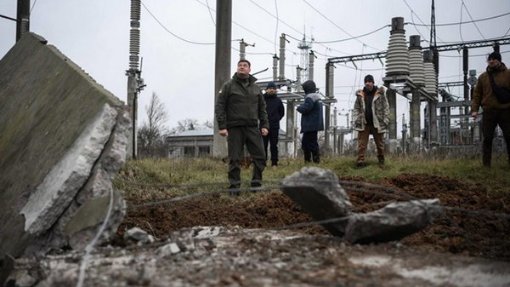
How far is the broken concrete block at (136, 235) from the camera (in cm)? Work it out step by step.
Endpoints: (126, 231), (148, 239)
Actual size ~ 18.2 cm
Size in pixels = sqrt((148 - 126)**2 + (239 - 231)**2) = 23 px
Focal length ~ 480 px
Distance = focal length * actual size / size in pixels = 480 * 18.2 / 23 = 379.8 cm
